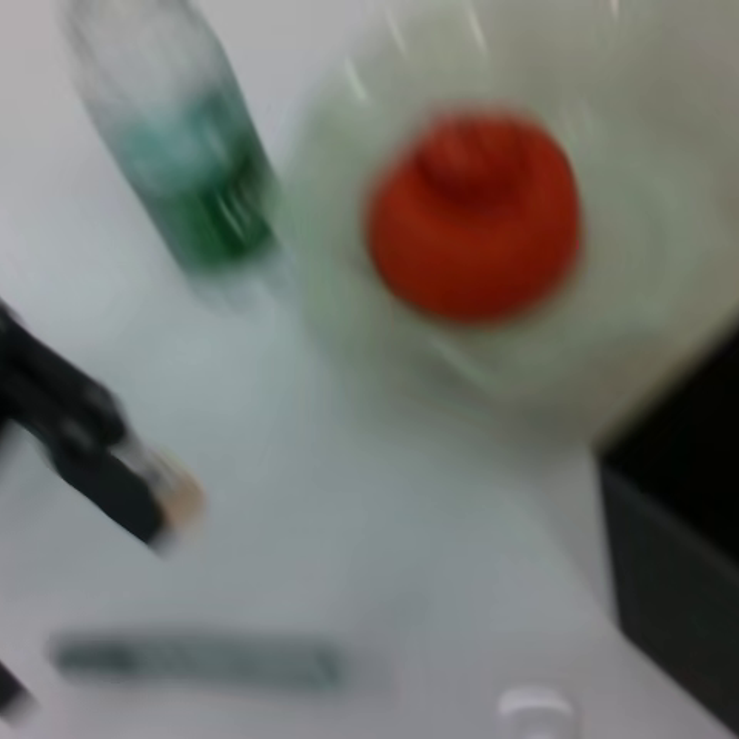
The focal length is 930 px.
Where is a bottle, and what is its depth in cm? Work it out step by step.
Position in the image: (157, 83)
Edges: (111, 151), (242, 95)
Size in the image = sqrt((242 - 111)^2 + (151 - 95)^2) = 142 px
Physical size ≈ 5.7 cm
Depth = focal length * physical size / size in the image = 930 * 5.7 / 142 = 37.3 cm
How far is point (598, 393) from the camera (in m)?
0.369
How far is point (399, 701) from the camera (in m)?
0.327
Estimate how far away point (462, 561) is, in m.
0.350
